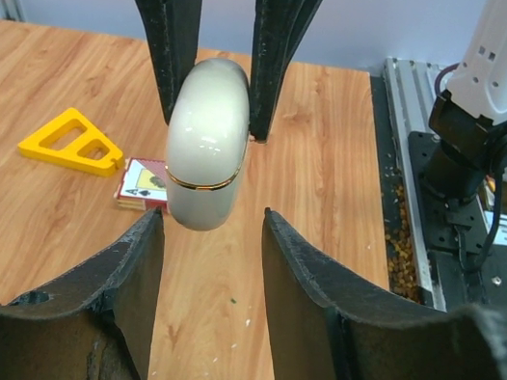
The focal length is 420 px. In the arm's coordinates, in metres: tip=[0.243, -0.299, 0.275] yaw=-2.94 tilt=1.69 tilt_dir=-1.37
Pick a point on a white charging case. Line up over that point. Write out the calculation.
White charging case: at (208, 128)
Spot straight below the gripper: (213, 217)
Gap right in the picture ≈ 0.000 m
Gap up in the picture ≈ -0.007 m (measured in the arm's xy plane; from this camera angle, the point appears above the landing spot)
Picture right, in the arm's axes = (cos(yaw), sin(yaw)) = (cos(-2.94), sin(-2.94)) = (-0.980, -0.200)
Picture up, in the arm's axes = (-sin(yaw), cos(yaw)) = (0.200, -0.980)
Move = gap right × picture right + gap up × picture up = 0.000 × (-0.980, -0.200) + (-0.007) × (0.200, -0.980) = (-0.001, 0.007) m
Target = tip + move = (0.243, -0.299) + (-0.001, 0.007) = (0.242, -0.292) m
Distance to move = √((-0.001)² + 0.007²) = 0.007 m
Lined up before moving (within 0.02 m)? 0.007 < 0.02, so yes
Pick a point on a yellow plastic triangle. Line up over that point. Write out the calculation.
Yellow plastic triangle: at (69, 157)
Spot straight below the gripper: (213, 217)
Gap right in the picture ≈ -0.183 m
Gap up in the picture ≈ 0.285 m
Picture right, in the arm's axes = (cos(yaw), sin(yaw)) = (cos(-2.94), sin(-2.94)) = (-0.980, -0.200)
Picture up, in the arm's axes = (-sin(yaw), cos(yaw)) = (0.200, -0.980)
Move = gap right × picture right + gap up × picture up = -0.183 × (-0.980, -0.200) + 0.285 × (0.200, -0.980) = (0.236, -0.243) m
Target = tip + move = (0.243, -0.299) + (0.236, -0.243) = (0.479, -0.542) m
Distance to move = √(0.236² + (-0.243)²) = 0.339 m
Lined up before moving (within 0.02 m)? 0.339 ≥ 0.02, so no
